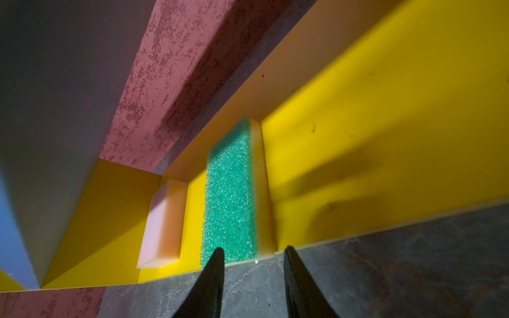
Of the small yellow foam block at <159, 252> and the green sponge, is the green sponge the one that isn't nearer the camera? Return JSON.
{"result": "no"}
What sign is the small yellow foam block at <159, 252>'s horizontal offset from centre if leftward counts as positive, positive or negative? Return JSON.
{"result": "positive"}
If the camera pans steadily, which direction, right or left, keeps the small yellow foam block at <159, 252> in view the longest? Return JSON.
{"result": "left"}
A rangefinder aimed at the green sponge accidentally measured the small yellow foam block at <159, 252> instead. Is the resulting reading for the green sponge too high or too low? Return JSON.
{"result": "too high"}
